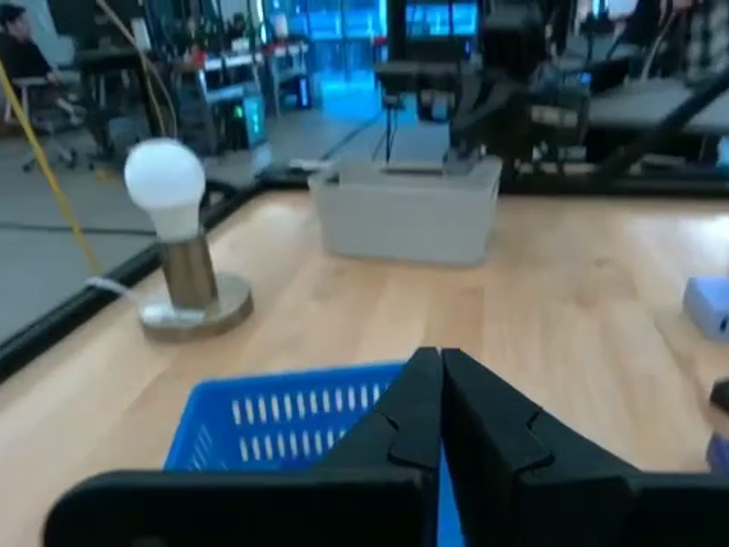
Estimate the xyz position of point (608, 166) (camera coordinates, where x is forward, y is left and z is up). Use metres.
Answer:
(0.681, -0.348, 0.153)

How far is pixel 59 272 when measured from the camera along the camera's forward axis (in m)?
2.545

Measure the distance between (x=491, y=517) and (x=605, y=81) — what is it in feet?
4.320

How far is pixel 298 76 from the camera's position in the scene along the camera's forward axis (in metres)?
5.008

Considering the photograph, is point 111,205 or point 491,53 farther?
point 111,205

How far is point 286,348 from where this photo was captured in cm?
39.9

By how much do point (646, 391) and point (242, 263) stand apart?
407 millimetres

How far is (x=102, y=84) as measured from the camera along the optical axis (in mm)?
4039

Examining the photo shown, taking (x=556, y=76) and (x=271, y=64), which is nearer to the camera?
(x=556, y=76)

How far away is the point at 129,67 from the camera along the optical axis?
3.912 m

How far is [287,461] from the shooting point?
0.943 feet

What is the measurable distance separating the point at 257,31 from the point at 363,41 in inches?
40.35

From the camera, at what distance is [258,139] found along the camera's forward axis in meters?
4.888

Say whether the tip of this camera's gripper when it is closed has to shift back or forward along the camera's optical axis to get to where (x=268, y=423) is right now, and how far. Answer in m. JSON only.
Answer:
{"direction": "forward", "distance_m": 0.171}

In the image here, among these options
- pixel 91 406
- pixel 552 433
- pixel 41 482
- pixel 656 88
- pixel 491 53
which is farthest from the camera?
pixel 656 88

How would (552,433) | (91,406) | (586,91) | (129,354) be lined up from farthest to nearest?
(586,91)
(129,354)
(91,406)
(552,433)

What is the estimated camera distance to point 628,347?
36.6 centimetres

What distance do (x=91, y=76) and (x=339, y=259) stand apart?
166.27 inches

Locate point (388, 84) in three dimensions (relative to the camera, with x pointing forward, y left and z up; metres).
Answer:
(1.168, -0.057, 0.449)

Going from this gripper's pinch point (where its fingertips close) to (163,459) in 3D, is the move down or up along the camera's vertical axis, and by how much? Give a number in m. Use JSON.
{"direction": "down", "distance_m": 0.092}

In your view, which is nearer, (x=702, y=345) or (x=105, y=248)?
(x=702, y=345)

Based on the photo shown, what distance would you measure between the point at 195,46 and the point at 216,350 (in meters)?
4.740

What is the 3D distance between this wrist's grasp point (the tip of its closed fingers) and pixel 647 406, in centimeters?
27.2

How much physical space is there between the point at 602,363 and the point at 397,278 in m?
0.210

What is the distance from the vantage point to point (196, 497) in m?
0.036

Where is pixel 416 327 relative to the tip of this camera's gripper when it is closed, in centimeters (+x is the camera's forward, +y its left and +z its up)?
(30.5, -2.9, -2.5)

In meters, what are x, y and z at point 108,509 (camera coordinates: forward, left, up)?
(0.037, 0.019, -0.017)
